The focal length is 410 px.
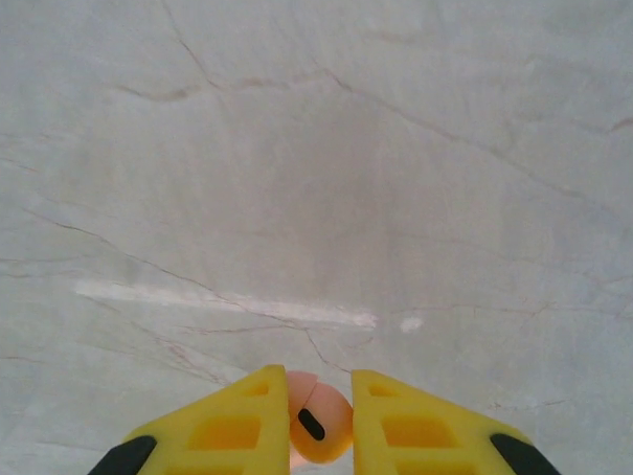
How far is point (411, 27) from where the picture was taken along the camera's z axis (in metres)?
0.120

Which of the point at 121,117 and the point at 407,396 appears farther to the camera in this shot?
the point at 121,117

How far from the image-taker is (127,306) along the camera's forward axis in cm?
14.7

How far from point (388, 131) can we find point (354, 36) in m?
0.030

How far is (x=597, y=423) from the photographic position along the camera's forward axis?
0.155 metres

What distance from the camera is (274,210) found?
136 millimetres

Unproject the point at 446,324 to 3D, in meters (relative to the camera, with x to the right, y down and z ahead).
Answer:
(0.046, 0.031, 0.146)

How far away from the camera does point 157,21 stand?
12.1 centimetres

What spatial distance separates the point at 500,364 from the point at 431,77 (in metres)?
0.103

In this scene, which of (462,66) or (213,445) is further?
(462,66)

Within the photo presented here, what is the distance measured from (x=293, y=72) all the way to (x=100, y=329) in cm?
11.4

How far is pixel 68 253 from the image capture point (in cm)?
14.2

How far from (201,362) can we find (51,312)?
0.189 ft

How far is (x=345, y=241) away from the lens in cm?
13.8

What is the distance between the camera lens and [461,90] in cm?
12.4

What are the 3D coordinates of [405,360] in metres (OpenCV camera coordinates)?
(0.032, 0.045, 0.150)

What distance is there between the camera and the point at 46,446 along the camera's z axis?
0.543ft

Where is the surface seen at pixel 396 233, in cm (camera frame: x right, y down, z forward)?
(2.6, -0.1, 13.7)

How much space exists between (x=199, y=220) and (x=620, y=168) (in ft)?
0.449

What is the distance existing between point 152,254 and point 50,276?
0.039 meters

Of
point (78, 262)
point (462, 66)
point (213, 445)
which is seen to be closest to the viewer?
point (213, 445)

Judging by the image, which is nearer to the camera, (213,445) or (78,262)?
(213,445)

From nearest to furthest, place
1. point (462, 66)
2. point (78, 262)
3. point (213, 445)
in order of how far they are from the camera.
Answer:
point (213, 445), point (462, 66), point (78, 262)
